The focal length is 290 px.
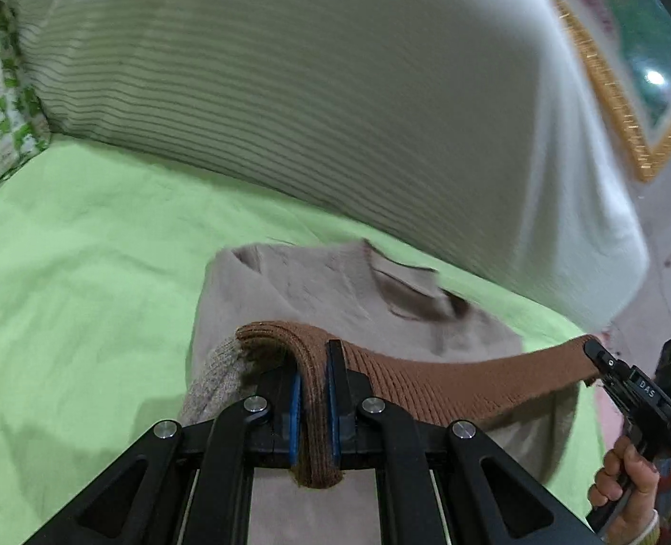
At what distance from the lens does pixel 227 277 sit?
241mm

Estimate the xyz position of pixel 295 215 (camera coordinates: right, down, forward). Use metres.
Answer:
(-0.044, -0.064, 0.323)

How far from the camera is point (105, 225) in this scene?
215 millimetres

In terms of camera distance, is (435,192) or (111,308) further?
(435,192)

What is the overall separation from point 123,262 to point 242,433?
0.759 feet

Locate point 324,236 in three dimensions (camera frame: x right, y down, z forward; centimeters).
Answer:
(-1.3, -4.1, 33.1)

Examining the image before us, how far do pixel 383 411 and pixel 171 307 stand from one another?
21.6 cm

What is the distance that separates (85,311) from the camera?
180 millimetres

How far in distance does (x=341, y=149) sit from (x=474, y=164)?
0.464 feet

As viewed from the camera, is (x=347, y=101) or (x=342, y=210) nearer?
(x=347, y=101)

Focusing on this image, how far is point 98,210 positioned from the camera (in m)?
0.214

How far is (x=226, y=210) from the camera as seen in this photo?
0.941ft

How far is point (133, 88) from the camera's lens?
22.1cm

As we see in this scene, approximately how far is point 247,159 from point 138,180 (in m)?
0.124

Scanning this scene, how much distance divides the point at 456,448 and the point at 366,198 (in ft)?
0.980

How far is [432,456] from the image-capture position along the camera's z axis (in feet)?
0.212

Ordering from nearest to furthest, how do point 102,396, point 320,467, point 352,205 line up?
point 320,467, point 102,396, point 352,205

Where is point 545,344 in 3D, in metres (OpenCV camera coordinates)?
(0.446, 0.151, 0.491)

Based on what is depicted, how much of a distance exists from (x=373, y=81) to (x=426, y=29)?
73 millimetres

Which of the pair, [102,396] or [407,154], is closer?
[102,396]

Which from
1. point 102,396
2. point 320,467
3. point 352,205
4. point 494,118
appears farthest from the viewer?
point 352,205

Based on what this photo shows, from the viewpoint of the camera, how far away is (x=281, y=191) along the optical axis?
328 millimetres

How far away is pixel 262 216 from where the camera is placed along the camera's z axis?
30.3 cm
